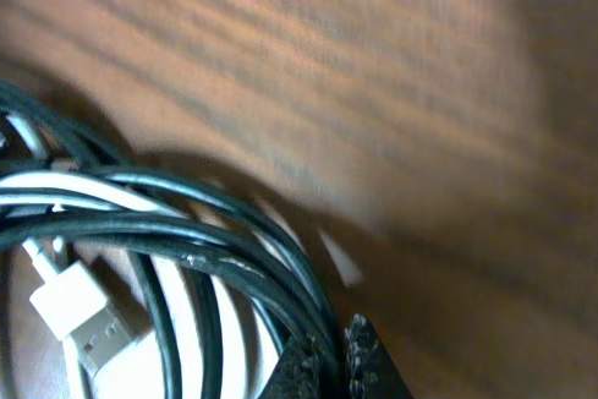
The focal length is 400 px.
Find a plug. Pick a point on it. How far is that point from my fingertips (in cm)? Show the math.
Where the fingertips would meet: at (328, 364), depth: about 9.5 cm
Plug: at (70, 300), depth: about 10.4 cm
Forward = object depth - fingertip depth = 10.4 - 9.5 = 0.9 cm
Right of the fingertips: about -6.8 cm
Down from the fingertips: about -1.3 cm
Distance = sqrt(forward^2 + right^2 + down^2) = sqrt(0.9^2 + (-6.8)^2 + (-1.3)^2) = 7.0 cm
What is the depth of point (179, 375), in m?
0.102
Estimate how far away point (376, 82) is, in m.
0.097
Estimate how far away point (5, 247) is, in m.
0.103
